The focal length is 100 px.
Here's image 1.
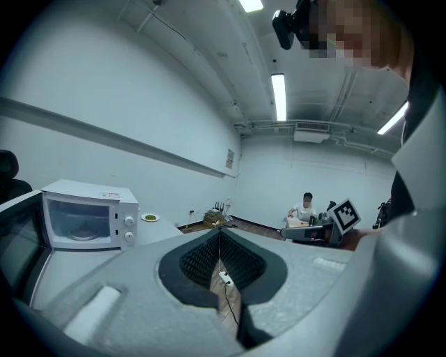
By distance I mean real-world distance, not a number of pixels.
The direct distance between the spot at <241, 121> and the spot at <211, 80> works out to 1.50 metres.
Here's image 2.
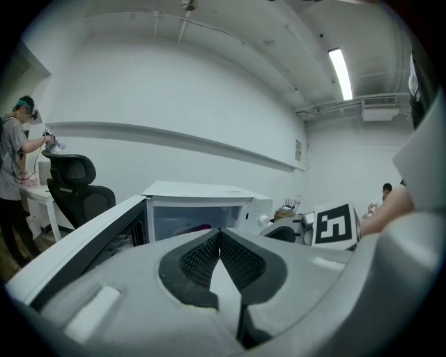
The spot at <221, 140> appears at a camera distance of 1.38 metres.
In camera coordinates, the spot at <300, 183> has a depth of 2.74 metres.
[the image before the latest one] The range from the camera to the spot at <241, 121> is 2.93 metres.
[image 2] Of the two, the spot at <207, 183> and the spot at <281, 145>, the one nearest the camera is the spot at <207, 183>.
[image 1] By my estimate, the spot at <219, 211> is 2.85 metres from the camera.
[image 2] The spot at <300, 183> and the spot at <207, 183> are 2.88 metres apart.
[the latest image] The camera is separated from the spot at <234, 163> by 1.67 metres.
